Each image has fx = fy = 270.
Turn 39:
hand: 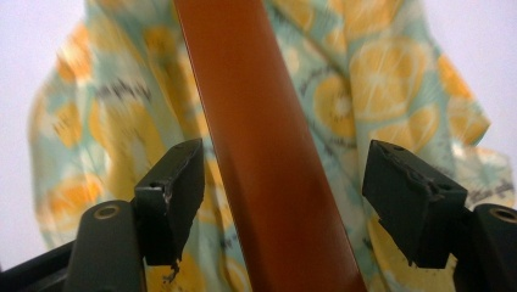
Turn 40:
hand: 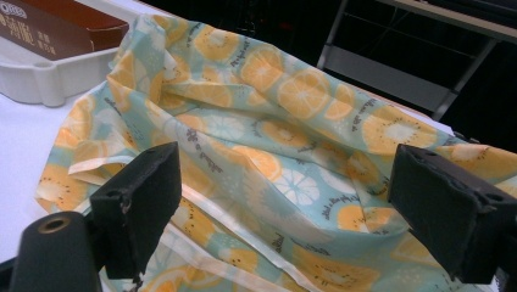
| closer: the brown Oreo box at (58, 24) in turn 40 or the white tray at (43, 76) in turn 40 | the white tray |
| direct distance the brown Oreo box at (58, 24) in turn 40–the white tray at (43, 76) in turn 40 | 0.076 metres |
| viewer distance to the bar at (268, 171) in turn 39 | 0.125 metres |
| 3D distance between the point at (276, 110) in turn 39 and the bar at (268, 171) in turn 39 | 0.031 metres |
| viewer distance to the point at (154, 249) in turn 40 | 0.077 metres |
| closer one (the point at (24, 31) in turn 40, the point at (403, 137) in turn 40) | the point at (403, 137) in turn 40 |
